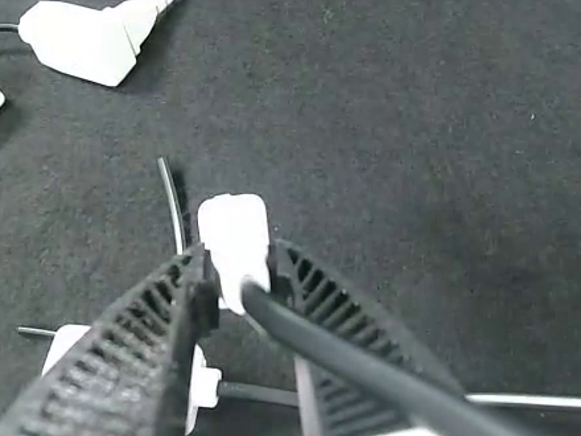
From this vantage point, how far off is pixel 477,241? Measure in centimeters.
~21.5cm.
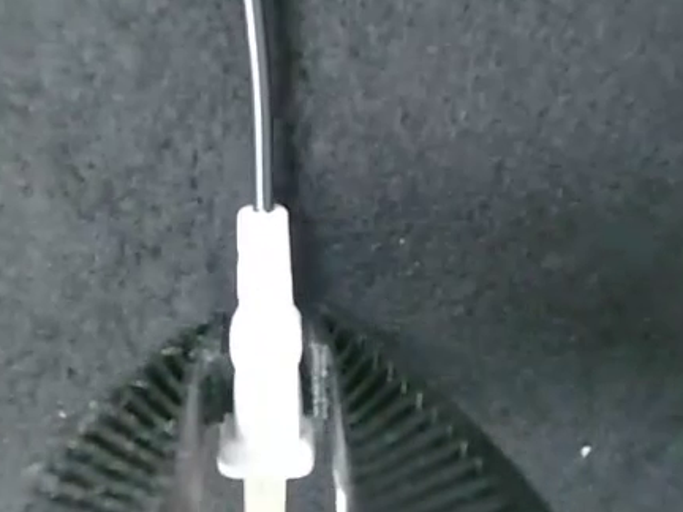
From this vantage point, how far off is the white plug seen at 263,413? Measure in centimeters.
~11.7cm.
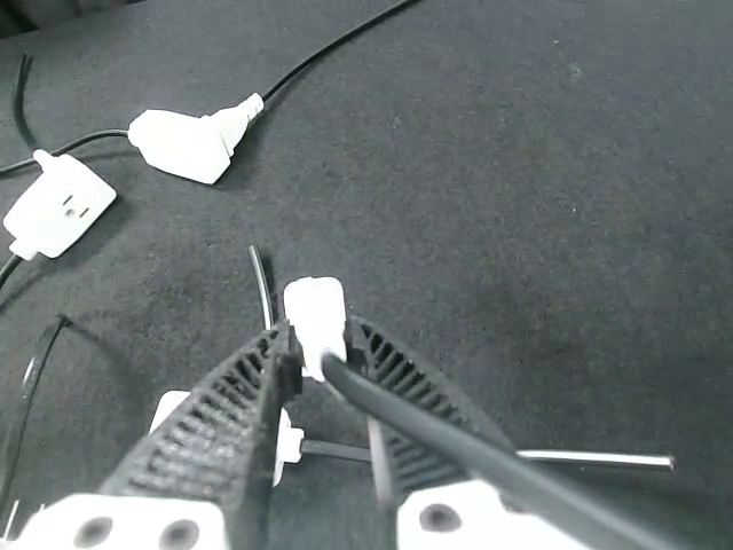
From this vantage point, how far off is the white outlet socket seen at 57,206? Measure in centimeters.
~26.5cm.
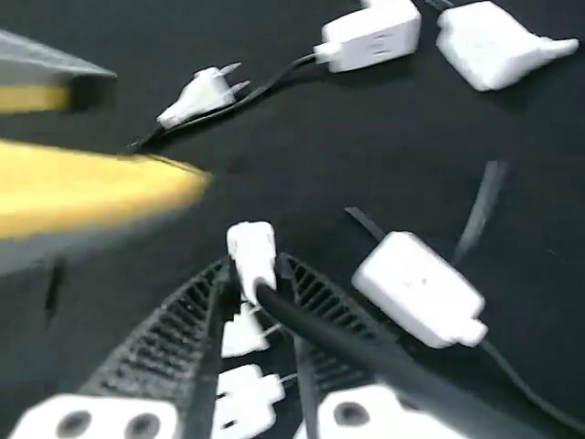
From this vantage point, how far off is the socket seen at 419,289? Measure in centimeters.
~18.0cm.
